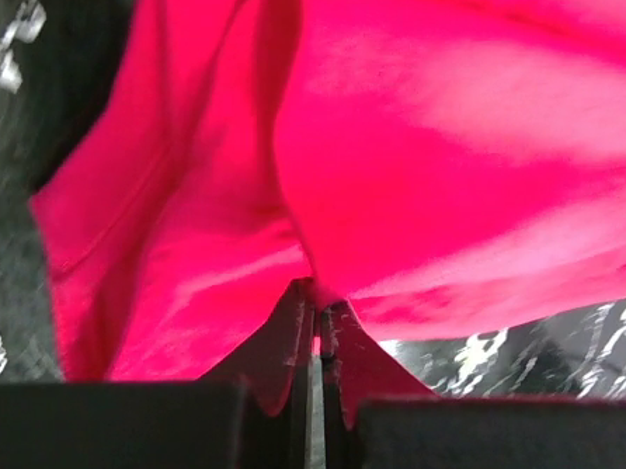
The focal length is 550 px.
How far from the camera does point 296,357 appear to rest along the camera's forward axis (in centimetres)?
9.2

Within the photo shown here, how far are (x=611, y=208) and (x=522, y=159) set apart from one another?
0.065 m

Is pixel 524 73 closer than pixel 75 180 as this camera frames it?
No

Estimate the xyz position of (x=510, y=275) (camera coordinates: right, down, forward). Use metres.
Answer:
(0.077, 0.016, 0.212)

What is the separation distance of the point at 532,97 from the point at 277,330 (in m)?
0.109

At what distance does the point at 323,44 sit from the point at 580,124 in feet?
0.328

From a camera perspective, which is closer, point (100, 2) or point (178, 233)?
point (100, 2)

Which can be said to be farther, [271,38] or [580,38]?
[580,38]

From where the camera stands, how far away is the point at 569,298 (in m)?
0.247

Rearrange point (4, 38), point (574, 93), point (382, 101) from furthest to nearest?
1. point (574, 93)
2. point (382, 101)
3. point (4, 38)

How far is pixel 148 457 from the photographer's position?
32 millimetres

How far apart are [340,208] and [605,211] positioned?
123 millimetres

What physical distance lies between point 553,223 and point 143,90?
0.149 metres

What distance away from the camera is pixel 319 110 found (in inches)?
5.30

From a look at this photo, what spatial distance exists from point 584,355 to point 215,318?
269mm

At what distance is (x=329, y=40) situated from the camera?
12.5 cm

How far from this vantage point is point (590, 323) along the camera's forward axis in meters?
0.316

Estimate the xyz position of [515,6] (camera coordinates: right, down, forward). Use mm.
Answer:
(58, -65, 153)

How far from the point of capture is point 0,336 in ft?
0.502

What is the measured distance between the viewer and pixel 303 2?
12.0cm

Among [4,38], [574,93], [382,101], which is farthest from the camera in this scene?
[574,93]

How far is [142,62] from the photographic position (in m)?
0.122

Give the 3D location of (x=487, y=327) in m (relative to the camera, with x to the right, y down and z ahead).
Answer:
(0.075, 0.040, 0.233)
